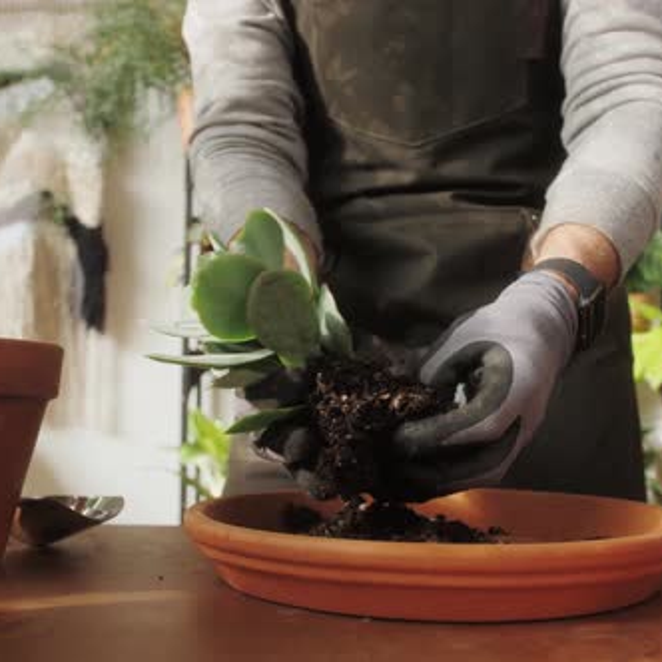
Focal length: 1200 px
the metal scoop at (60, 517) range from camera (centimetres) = 82.3
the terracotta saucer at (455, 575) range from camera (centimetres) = 62.4
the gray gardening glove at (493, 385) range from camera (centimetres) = 75.7
